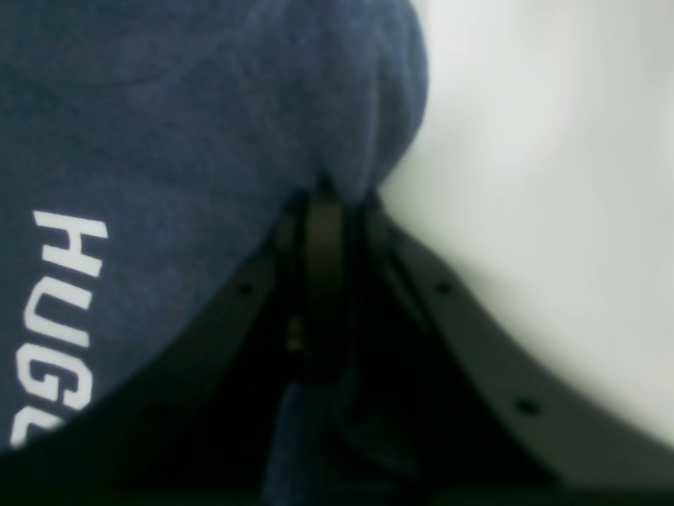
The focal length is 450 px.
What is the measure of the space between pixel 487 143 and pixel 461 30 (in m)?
0.03

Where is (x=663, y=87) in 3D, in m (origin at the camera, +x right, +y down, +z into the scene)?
(0.076, -0.039, 0.103)

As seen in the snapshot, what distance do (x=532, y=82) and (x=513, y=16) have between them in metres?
0.02

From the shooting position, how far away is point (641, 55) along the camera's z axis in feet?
0.34

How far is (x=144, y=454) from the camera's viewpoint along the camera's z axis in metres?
0.05

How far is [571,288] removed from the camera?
10.8 centimetres

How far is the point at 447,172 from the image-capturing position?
12.4 centimetres

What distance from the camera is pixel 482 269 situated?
0.389ft

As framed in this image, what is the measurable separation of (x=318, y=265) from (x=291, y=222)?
14mm

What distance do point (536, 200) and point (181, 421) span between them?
9.6 cm

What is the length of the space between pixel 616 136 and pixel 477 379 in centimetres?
7.9

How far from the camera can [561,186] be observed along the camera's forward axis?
11.1 centimetres

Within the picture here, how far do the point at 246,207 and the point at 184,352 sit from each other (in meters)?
0.06

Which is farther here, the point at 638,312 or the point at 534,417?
the point at 638,312

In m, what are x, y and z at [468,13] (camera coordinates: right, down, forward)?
(0.037, -0.067, 0.125)

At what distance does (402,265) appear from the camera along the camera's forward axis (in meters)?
0.09

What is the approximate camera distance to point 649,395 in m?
0.10

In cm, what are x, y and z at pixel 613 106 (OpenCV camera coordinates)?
(6.7, -3.5, 10.7)

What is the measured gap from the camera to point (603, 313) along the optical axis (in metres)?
0.10

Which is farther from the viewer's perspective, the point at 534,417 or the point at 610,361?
the point at 610,361
